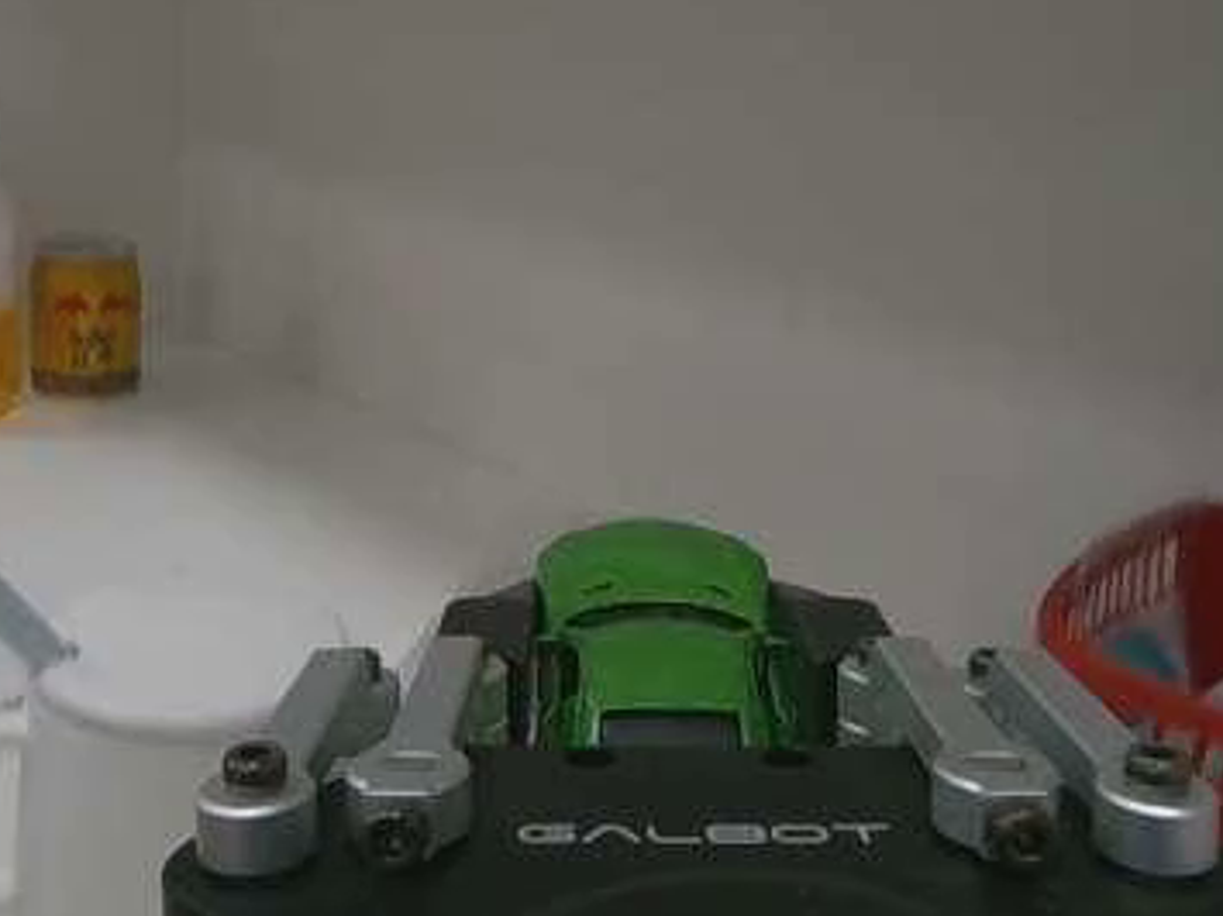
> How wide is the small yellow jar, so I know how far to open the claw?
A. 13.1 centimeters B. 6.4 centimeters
B
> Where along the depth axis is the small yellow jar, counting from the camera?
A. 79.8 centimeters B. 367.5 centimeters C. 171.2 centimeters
A
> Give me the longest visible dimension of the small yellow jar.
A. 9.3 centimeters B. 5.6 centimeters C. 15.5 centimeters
A
